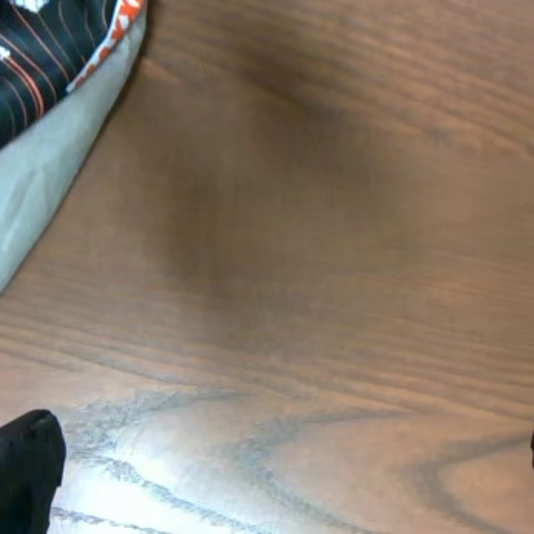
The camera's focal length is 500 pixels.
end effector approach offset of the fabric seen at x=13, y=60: 0.186 m
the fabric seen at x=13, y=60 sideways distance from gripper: 0.139 m to the left
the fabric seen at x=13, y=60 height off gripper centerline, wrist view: 0.052 m up
